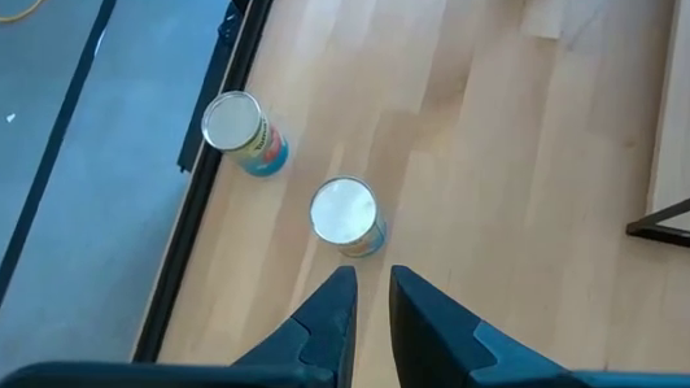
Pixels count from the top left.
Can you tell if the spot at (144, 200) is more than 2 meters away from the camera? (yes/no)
no
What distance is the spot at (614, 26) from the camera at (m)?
Somewhere near 0.51 meters.
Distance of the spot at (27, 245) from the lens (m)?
I'd estimate 1.57 meters.
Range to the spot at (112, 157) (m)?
It's 1.60 meters away.
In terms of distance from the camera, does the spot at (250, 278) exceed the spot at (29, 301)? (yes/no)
no
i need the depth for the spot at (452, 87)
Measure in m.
About 0.53 meters from the camera.
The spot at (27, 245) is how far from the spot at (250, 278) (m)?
Close to 1.54 meters.
